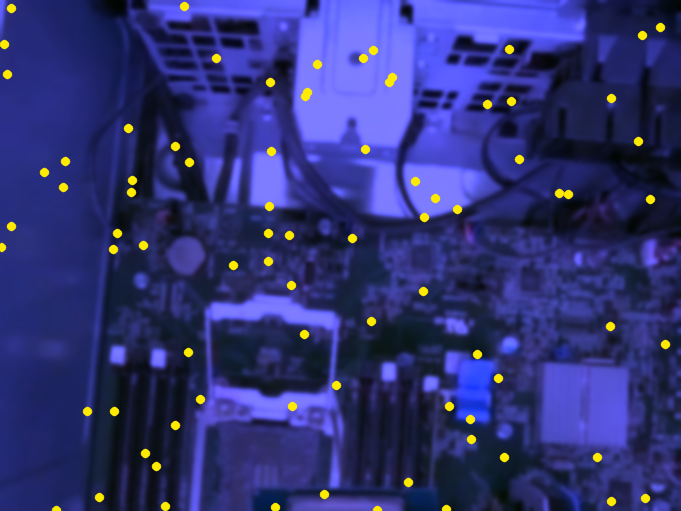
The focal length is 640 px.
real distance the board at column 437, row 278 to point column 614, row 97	118 mm.
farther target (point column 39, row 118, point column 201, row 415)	Point column 201, row 415.
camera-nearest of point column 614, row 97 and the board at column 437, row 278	Point column 614, row 97.
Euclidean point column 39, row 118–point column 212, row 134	136 mm.
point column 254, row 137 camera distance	361 mm.
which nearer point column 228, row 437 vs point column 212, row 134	Point column 228, row 437.
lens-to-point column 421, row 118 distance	358 mm.
